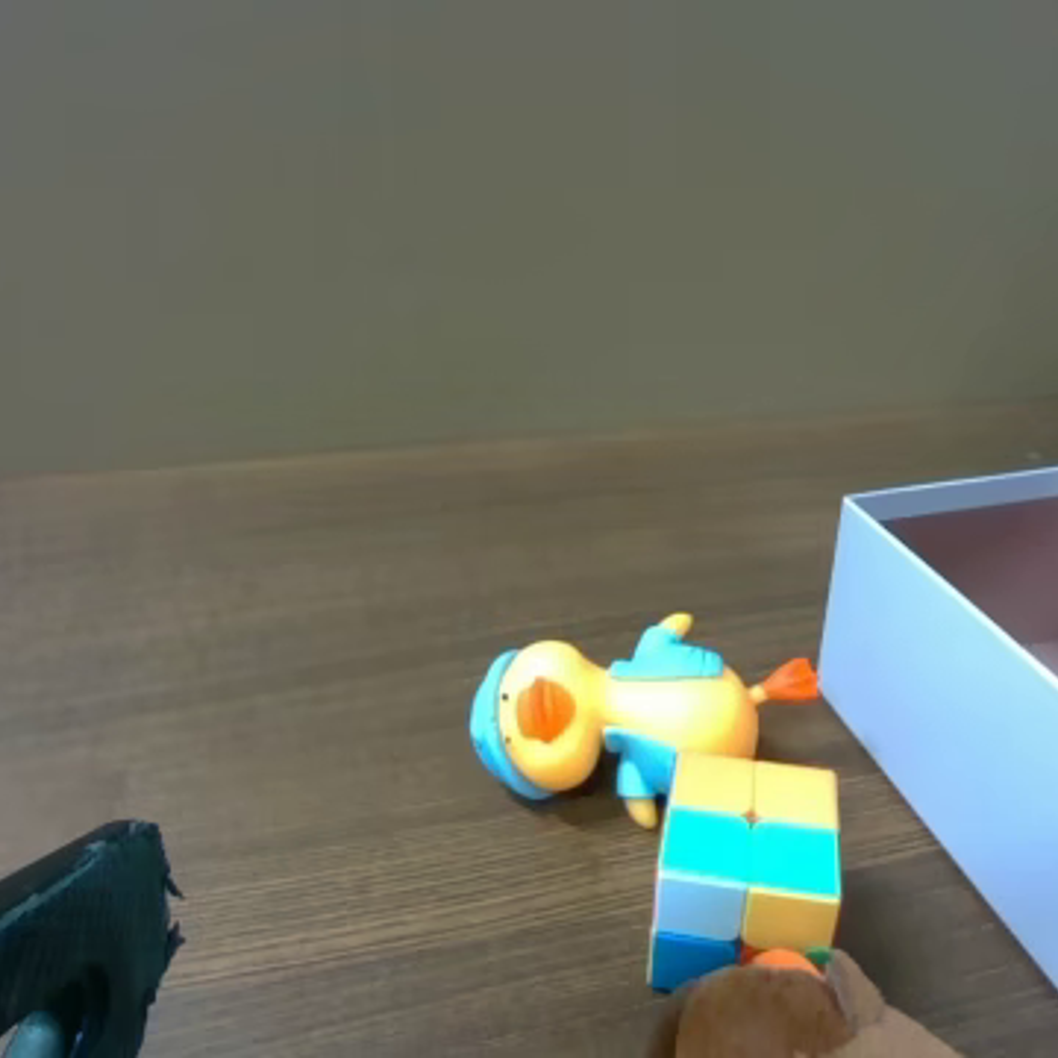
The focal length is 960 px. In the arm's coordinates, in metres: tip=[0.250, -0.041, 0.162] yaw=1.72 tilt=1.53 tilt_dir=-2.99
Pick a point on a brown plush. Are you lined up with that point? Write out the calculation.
Brown plush: pixel (756, 1012)
Where the gripper would land if lowered vertically: below the image
Offset right in the image ≈ 0.031 m
Offset up in the image ≈ 0.065 m
Image right, in the arm's axes = (cos(yaw), sin(yaw)) = (cos(1.72), sin(1.72)) = (-0.149, 0.989)
Image up, in the arm's axes = (-sin(yaw), cos(yaw)) = (-0.989, -0.149)
Move = offset right * image right + offset up * image up = 0.031 * (-0.149, 0.989) + 0.065 * (-0.989, -0.149) = (-0.069, 0.021) m
New position = tip + move = (0.250, -0.041) + (-0.069, 0.021) = (0.181, -0.020) m
Distance to move = sqrt((-0.069)^2 + 0.021^2) = 0.072 m
Lined up (within 0.02 m)? 0.072 >= 0.02, so no
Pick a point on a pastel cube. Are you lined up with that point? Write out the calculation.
Pastel cube: pixel (794, 792)
Where the gripper would land if lowered vertically: below the image
Offset right in the image ≈ 0.053 m
Offset up in the image ≈ 0.146 m
Image right, in the arm's axes = (cos(yaw), sin(yaw)) = (cos(1.72), sin(1.72)) = (-0.149, 0.989)
Image up, in the arm's axes = (-sin(yaw), cos(yaw)) = (-0.989, -0.149)
Move = offset right * image right + offset up * image up = 0.053 * (-0.149, 0.989) + 0.146 * (-0.989, -0.149) = (-0.152, 0.031) m
New position = tip + move = (0.250, -0.041) + (-0.152, 0.031) = (0.098, -0.010) m
Distance to move = sqrt((-0.152)^2 + 0.031^2) = 0.155 m
Lined up (within 0.02 m)? 0.155 >= 0.02, so no
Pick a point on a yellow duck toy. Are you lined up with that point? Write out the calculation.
Yellow duck toy: pixel (650, 706)
Where the gripper would land if lowered vertically: below the image
Offset right in the image ≈ 0.011 m
Offset up in the image ≈ 0.192 m
Image right, in the arm's axes = (cos(yaw), sin(yaw)) = (cos(1.72), sin(1.72)) = (-0.149, 0.989)
Image up, in the arm's axes = (-sin(yaw), cos(yaw)) = (-0.989, -0.149)
Move = offset right * image right + offset up * image up = 0.011 * (-0.149, 0.989) + 0.192 * (-0.989, -0.149) = (-0.192, -0.018) m
New position = tip + move = (0.250, -0.041) + (-0.192, -0.018) = (0.058, -0.059) m
Distance to move = sqrt((-0.192)^2 + (-0.018)^2) = 0.193 m
Lined up (within 0.02 m)? 0.193 >= 0.02, so no
